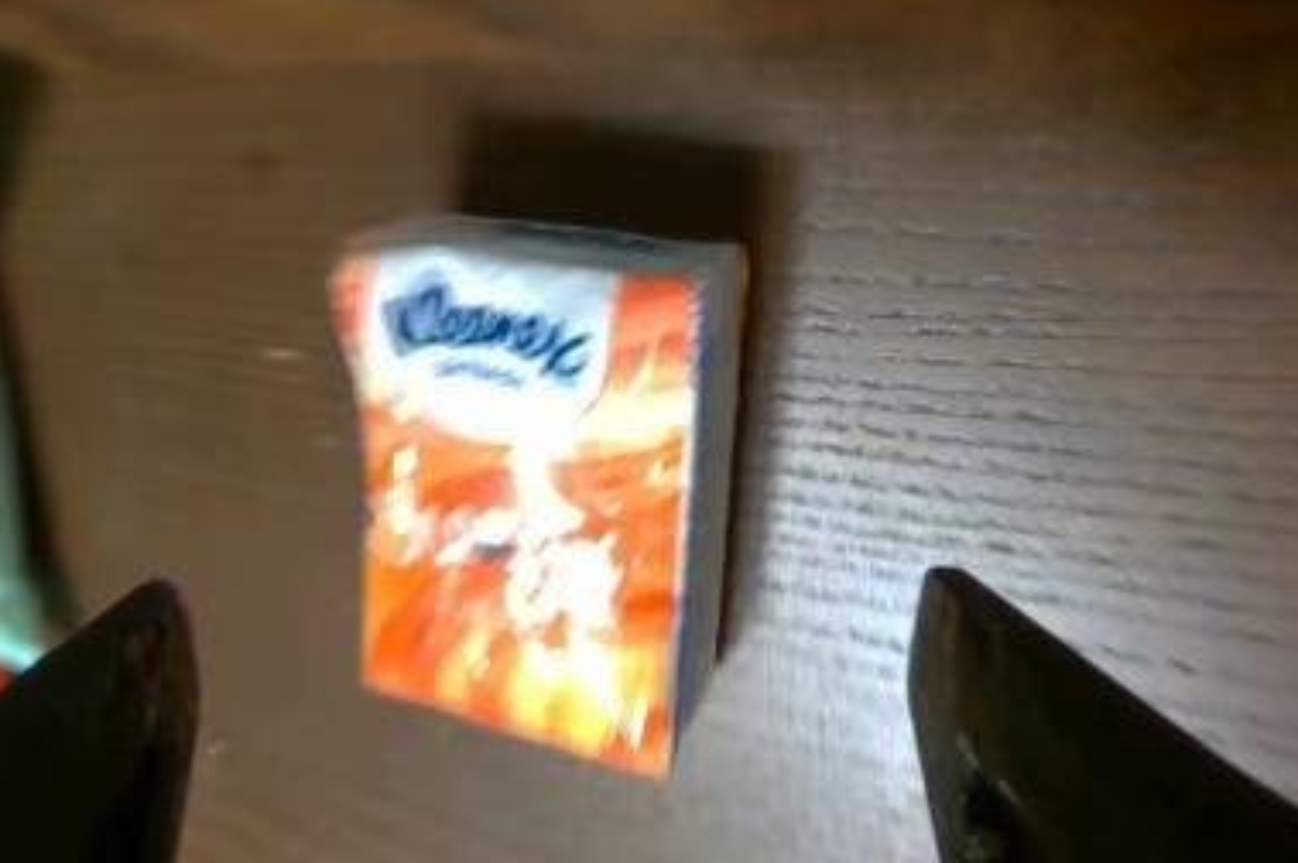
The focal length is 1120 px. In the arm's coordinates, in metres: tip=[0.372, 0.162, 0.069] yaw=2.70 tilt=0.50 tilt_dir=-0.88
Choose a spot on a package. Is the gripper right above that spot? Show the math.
Package: at (539, 340)
Spot straight below the gripper: (723, 458)
Offset right in the image ~ -0.022 m
Offset up in the image ~ 0.015 m
Image right, in the arm's axes = (cos(yaw), sin(yaw)) = (cos(2.70), sin(2.70)) = (-0.904, 0.427)
Image up, in the arm's axes = (-sin(yaw), cos(yaw)) = (-0.427, -0.904)
Move = offset right * image right + offset up * image up = -0.022 * (-0.904, 0.427) + 0.015 * (-0.427, -0.904) = (0.013, -0.023) m
New position = tip + move = (0.372, 0.162) + (0.013, -0.023) = (0.385, 0.139) m
Distance to move = sqrt(0.013**2 + (-0.023)**2) = 0.026 m
Lined up (within 0.02 m)? 0.026 >= 0.02, so no
